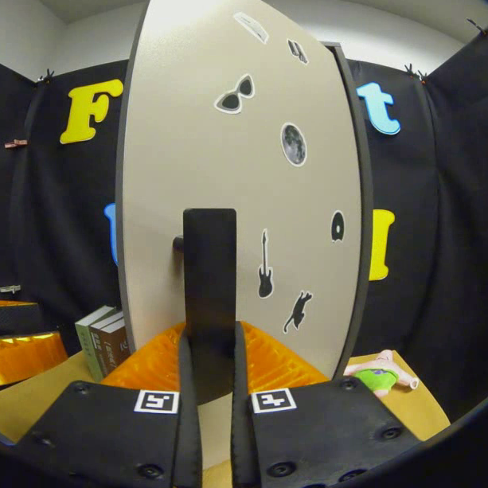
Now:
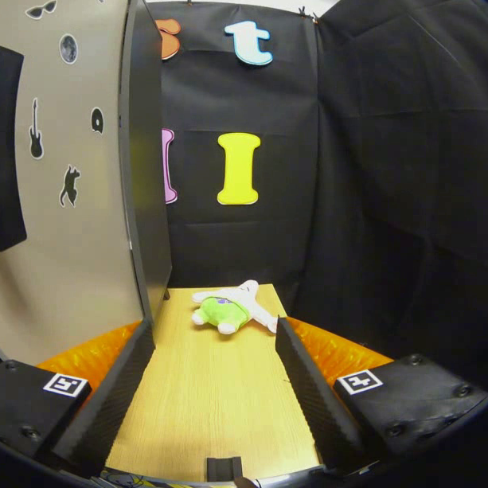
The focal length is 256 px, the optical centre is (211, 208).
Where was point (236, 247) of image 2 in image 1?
[361, 320]
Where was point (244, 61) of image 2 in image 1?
[379, 130]
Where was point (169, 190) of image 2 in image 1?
hidden
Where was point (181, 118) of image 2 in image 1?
hidden
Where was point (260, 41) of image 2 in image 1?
[387, 107]
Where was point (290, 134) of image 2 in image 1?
[416, 209]
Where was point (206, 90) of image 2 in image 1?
hidden
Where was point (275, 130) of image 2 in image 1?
[405, 204]
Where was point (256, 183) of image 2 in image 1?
[388, 259]
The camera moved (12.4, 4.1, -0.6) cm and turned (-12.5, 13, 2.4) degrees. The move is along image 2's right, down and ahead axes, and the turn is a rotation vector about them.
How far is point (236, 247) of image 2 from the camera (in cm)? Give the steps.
Match in image 1: (361, 320)
Lens distortion: too large to triangulate
Estimated depth ≈ 41.0 cm
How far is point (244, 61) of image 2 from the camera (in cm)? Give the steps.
Match in image 1: (379, 130)
Lens distortion: too large to triangulate
Estimated depth ≈ 33.6 cm
